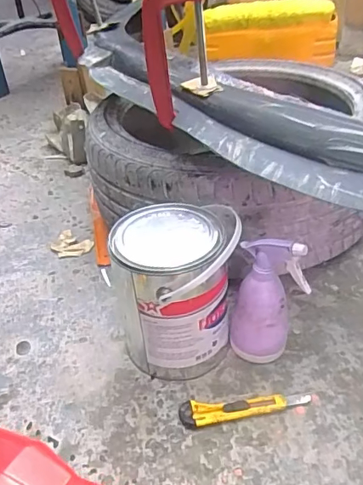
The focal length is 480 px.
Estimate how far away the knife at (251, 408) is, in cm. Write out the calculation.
Edge pixels: (178, 410), (311, 402)
Physical span parallel to the image plane ≈ 18.3 cm
Apparent span = √((311 − 178)² + (410 − 402)²) = 133 px
Depth = focal length × physical span / apparent span = 480 × 18.3 / 133 = 66.0 cm
